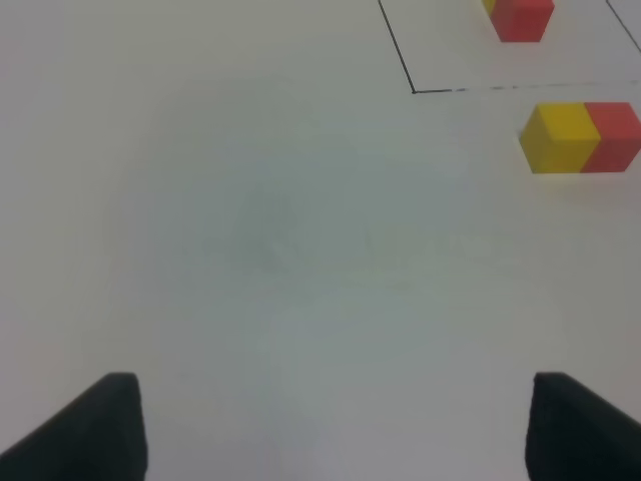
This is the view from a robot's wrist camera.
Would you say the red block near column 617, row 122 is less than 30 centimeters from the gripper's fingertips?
nope
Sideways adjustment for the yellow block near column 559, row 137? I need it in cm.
right 17.4 centimeters
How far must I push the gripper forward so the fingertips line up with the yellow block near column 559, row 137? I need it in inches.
roughly 13.8 inches
